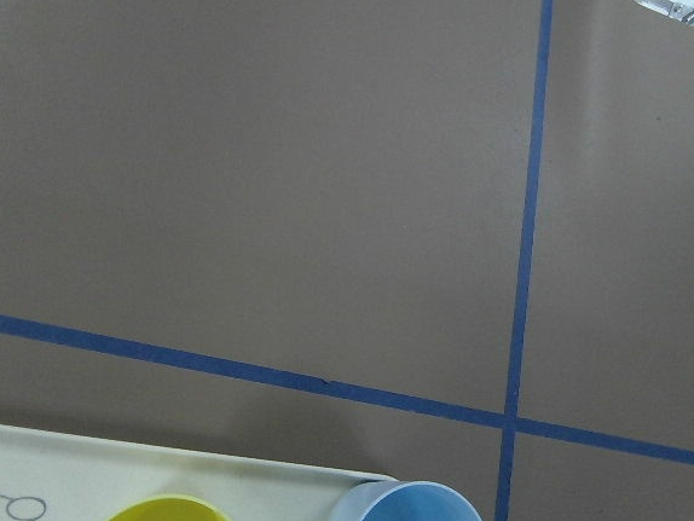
[request] Now find how far the point at column 62, row 58 is from the point at column 119, row 215. Measure in millimetres.
[reply] Roughly 113 mm.
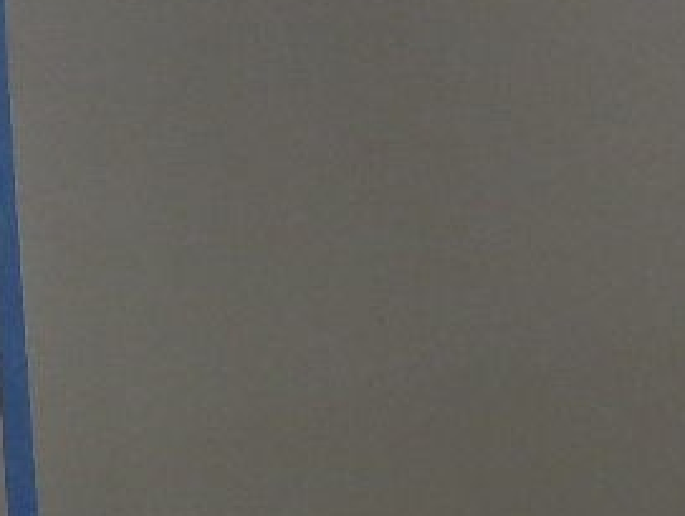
[request] Now find how far the point at column 231, row 345 is from the point at column 56, row 198. Measure in millimetres.
[reply] Roughly 84 mm.
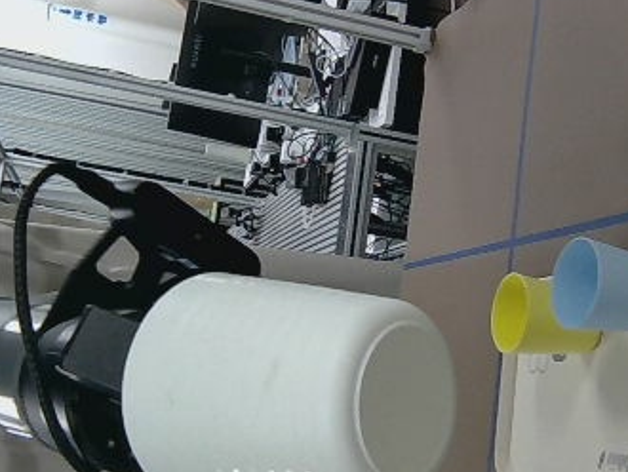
[request] Now find how far the point at column 469, row 214 is from the point at column 434, row 128. Measure in millimetres.
[reply] Roughly 247 mm.
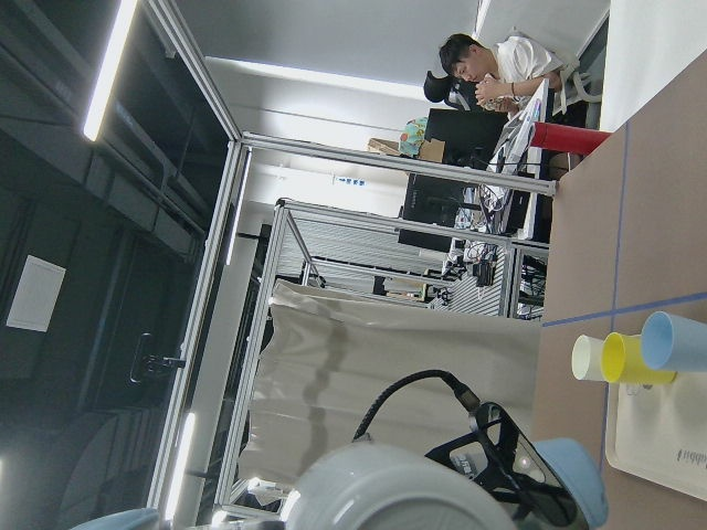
[request] Now find how far the point at column 569, row 236 is from the point at column 515, row 275. Measure in millimetres.
[reply] Roughly 744 mm.
